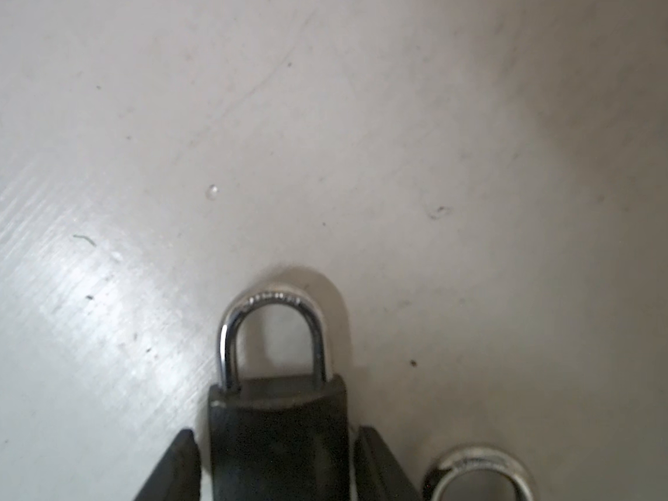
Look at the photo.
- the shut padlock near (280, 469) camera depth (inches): 3
